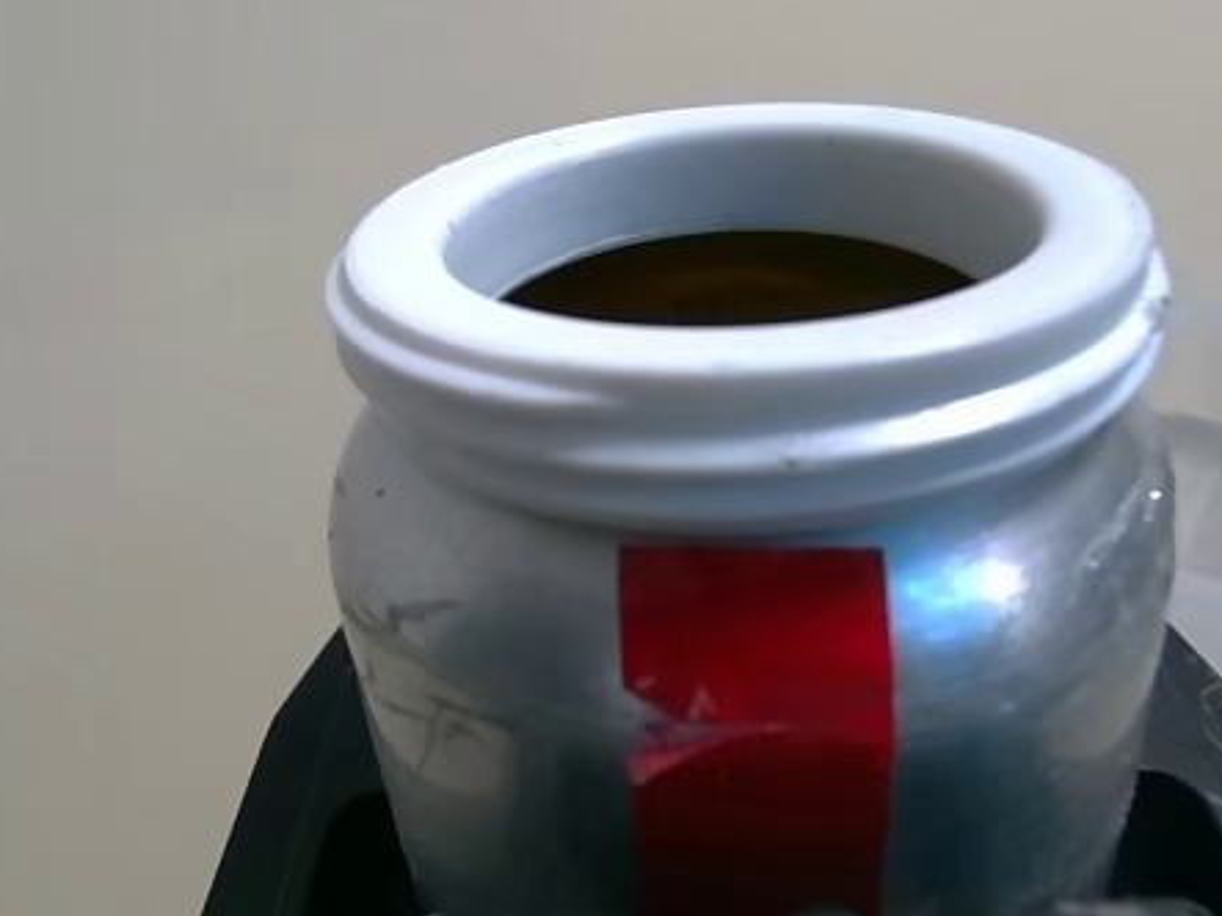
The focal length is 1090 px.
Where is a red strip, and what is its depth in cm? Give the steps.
Location: (759, 649)
Opposite edges: (635, 753), (892, 753)
Apparent size = 892 − 635 = 257 px
True size ≈ 1.4 cm
Depth = focal length × true size ÷ apparent size = 1090 × 1.4 ÷ 257 = 5.9 cm
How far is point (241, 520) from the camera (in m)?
0.277
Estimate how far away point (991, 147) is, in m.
0.079
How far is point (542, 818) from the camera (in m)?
0.067
